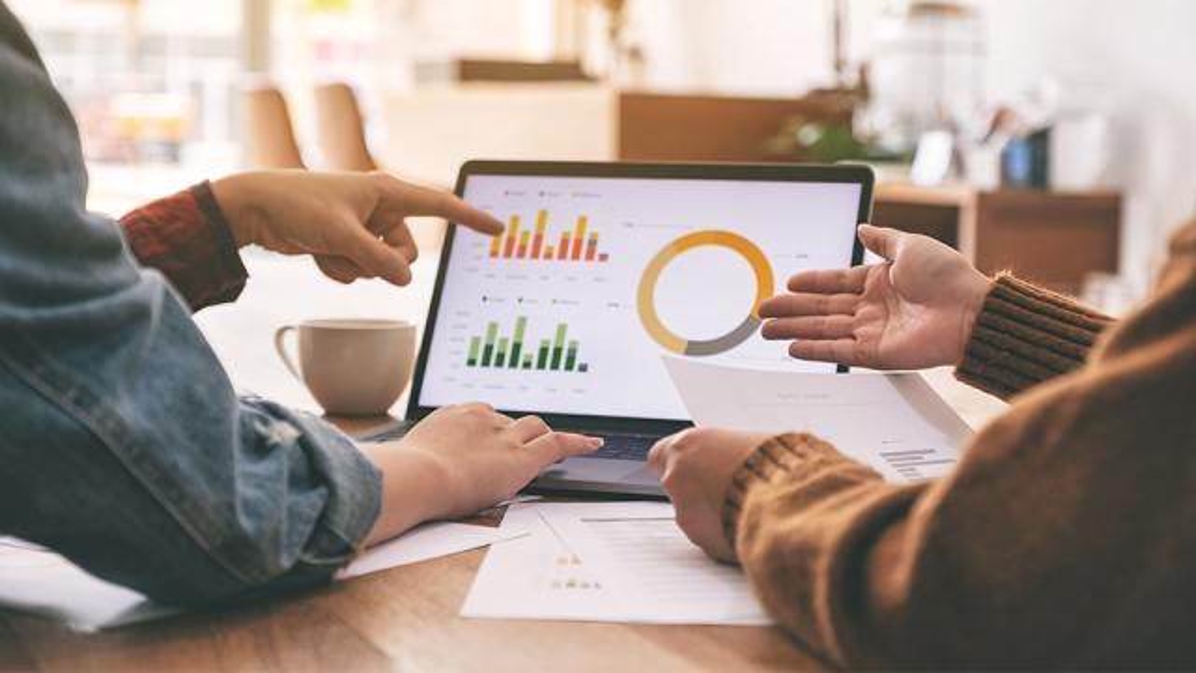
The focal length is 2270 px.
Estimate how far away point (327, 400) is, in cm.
191.1
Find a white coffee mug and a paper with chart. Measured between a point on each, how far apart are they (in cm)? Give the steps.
White coffee mug: pixel (352, 361), depth ≈ 188.8 cm
Paper with chart: pixel (830, 414), depth ≈ 150.1 cm
Difference across the image ≈ 35.9 cm
Depth difference = 188.8 − 150.1 = 38.7 cm
Distance = √(difference across the image² + depth difference²) = √(35.9² + 38.7²) = 52.8 cm
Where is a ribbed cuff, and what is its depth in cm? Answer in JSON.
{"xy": [1026, 337], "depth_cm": 155.4}
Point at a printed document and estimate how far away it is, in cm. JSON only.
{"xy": [608, 571], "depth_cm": 137.7}
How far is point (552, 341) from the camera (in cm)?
178.1
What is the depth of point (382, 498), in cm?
139.5
